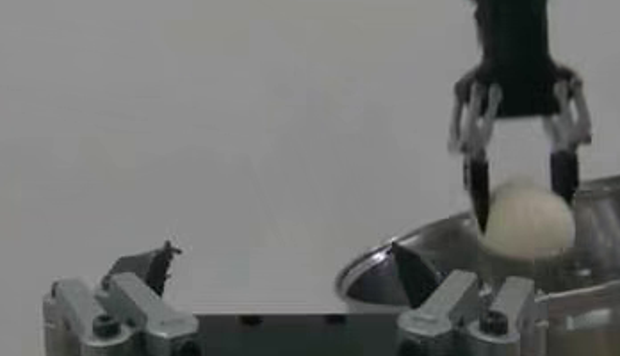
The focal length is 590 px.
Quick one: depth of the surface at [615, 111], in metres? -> Around 0.798 m
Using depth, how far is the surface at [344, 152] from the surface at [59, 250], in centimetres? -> Around 34.1 cm
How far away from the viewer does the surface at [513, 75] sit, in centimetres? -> Around 42.6 cm
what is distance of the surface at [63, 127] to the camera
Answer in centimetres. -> Around 62.0 cm
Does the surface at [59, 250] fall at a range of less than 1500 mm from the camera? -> Yes
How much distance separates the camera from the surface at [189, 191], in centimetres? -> Around 66.0 cm
